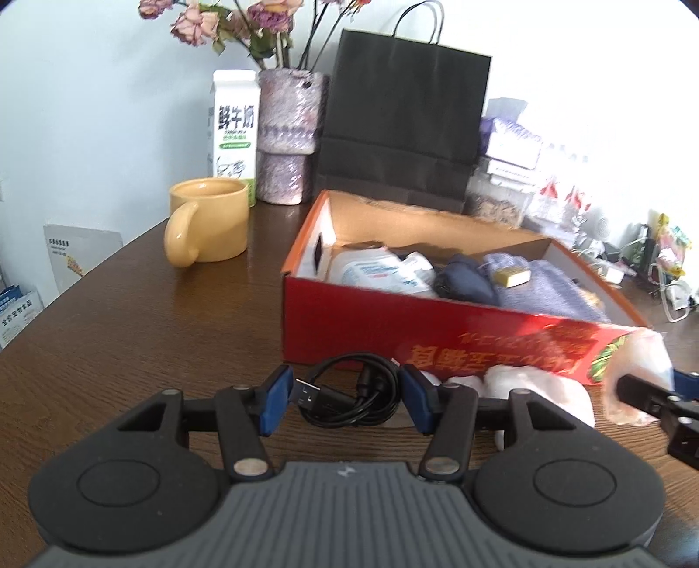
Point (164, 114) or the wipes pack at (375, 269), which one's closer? the wipes pack at (375, 269)
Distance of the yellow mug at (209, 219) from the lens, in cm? 31.1 cm
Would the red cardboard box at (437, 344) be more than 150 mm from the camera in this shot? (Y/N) Y
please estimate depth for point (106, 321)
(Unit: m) 0.229 m
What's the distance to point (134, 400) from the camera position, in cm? 17.2 cm
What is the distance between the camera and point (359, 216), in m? 0.396 m
